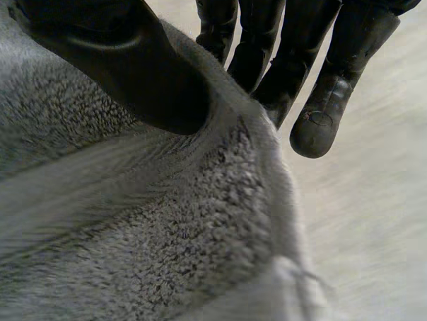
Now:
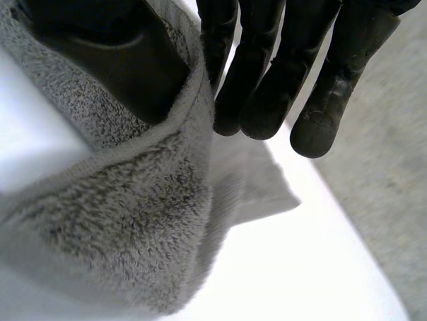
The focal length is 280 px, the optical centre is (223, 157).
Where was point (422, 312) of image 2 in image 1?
out of view
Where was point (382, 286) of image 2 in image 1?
out of view
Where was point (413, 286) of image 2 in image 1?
out of view
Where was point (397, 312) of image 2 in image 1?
out of view
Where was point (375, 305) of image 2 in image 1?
out of view
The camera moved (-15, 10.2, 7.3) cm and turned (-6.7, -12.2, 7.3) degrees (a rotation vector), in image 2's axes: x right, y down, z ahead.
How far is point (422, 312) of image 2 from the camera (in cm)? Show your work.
In image 1: out of view, so can't triangulate
Depth by eye: about 53.9 cm
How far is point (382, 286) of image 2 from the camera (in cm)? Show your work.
In image 1: out of view, so can't triangulate
Depth by eye: about 53.2 cm
